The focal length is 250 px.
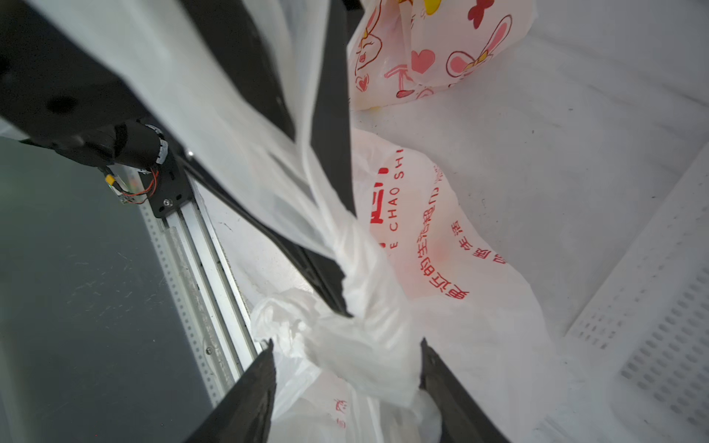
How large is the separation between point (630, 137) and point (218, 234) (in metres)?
0.518

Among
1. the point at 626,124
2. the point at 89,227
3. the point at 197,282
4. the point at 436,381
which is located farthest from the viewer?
the point at 89,227

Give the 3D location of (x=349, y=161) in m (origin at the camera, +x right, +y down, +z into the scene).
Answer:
(0.002, -0.016, 0.069)

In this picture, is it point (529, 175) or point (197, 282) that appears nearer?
point (529, 175)

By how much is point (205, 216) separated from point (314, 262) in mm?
364

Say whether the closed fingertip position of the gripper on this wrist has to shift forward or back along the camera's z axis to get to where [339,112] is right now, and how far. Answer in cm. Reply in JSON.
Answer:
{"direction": "back", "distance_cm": 3.1}

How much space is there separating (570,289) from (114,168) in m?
0.652

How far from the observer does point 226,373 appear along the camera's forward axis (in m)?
0.352

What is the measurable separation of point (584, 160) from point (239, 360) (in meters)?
0.491

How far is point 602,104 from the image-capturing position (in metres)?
0.276

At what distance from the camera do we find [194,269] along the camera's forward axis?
0.373 m

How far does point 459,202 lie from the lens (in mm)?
300

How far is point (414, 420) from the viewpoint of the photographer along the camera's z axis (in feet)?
0.262

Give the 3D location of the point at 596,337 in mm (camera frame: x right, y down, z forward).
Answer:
(243, 105, 237)

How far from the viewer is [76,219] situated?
427 millimetres

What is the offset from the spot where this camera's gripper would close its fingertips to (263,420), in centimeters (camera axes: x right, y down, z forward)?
(-2.8, 1.2, -1.3)

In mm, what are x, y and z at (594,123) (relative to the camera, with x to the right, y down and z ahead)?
(281, -102, 276)

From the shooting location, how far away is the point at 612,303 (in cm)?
25.1

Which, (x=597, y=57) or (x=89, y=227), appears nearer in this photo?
(x=597, y=57)

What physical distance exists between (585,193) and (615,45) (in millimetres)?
158

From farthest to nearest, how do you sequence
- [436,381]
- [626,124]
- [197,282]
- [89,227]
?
1. [89,227]
2. [197,282]
3. [626,124]
4. [436,381]

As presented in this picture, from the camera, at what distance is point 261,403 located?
0.080 metres

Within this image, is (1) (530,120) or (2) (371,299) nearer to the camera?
(2) (371,299)

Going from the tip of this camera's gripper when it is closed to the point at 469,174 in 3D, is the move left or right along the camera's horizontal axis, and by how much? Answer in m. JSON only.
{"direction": "right", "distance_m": 0.152}

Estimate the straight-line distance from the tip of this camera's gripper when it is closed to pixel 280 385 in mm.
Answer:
52

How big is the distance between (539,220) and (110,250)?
62.3 cm

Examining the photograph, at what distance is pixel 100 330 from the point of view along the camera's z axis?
40.2 centimetres
